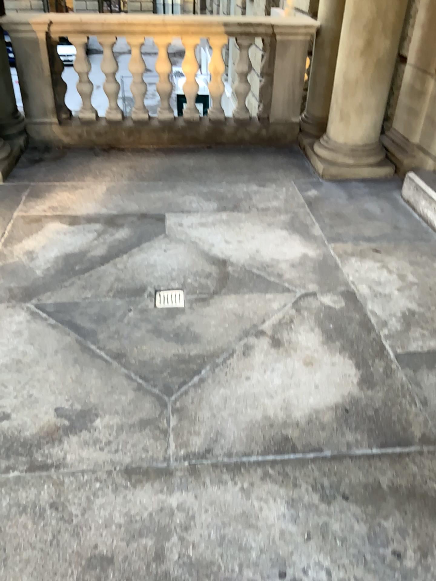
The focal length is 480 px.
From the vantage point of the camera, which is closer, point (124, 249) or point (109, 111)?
point (124, 249)

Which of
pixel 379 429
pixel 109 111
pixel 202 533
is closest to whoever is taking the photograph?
pixel 202 533

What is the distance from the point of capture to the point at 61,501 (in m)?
1.54

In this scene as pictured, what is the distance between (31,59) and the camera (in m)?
3.88

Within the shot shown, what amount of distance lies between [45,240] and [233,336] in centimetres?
141

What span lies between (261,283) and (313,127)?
224 cm

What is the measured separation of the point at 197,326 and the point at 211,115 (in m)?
2.65

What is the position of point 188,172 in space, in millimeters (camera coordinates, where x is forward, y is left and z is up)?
(3885, 230, 899)

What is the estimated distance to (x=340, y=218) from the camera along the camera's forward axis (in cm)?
329

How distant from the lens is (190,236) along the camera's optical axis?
3.02 meters

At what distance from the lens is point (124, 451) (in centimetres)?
171

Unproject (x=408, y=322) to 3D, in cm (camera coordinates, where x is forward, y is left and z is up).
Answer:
(235, -93, -18)

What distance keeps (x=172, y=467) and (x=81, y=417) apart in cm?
42

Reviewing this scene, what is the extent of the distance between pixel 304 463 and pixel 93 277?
4.93ft

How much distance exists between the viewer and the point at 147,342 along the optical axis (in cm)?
219

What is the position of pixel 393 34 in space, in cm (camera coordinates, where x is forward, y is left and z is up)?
(338, -123, 175)

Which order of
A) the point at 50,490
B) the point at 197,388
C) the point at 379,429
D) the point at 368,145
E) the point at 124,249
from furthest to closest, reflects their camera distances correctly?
the point at 368,145 > the point at 124,249 > the point at 197,388 > the point at 379,429 > the point at 50,490

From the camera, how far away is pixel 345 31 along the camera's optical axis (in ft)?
11.1

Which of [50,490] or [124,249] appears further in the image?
[124,249]

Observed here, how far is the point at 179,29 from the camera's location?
3902 mm

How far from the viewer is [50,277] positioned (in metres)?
2.60

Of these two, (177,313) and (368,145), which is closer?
(177,313)

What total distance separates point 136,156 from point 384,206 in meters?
2.10
